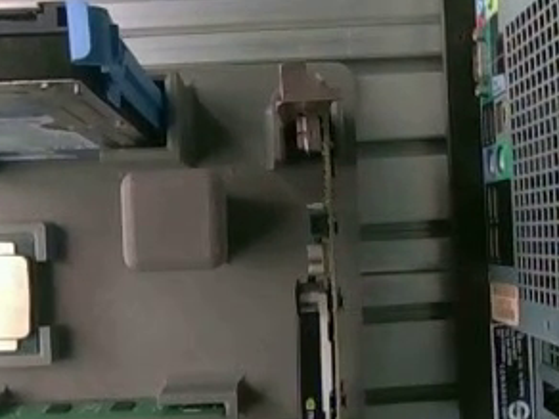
The spot at pixel <20, 224> vs the spot at pixel <133, 71>: is the first one nearer the camera?
(1) No (2) Yes
1
How far is the spot at pixel <219, 50> from where the picture was taken?
(1) 4.8 inches (2) 2.8 inches (3) 14.4 inches (4) 8.3 inches
3
How far from the camera would you say the spot at pixel <362, 165> is?
(1) 14.3 inches (2) 1.4 inches (3) 6.6 inches (4) 3.0 inches
1
What's the range from the camera to the spot at pixel <148, 46>?
(1) 29.4 inches (2) 20.6 inches (3) 10.1 inches (4) 14.4 inches
4
